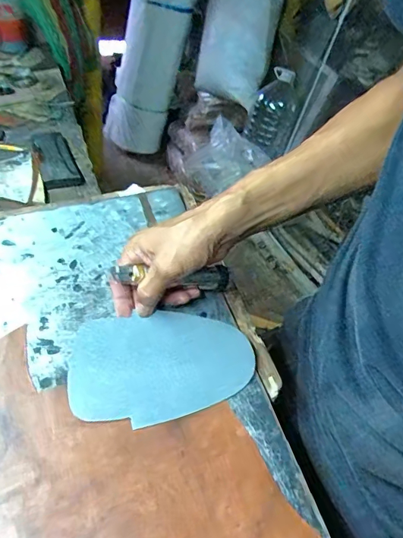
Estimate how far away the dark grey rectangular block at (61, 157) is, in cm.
67.1
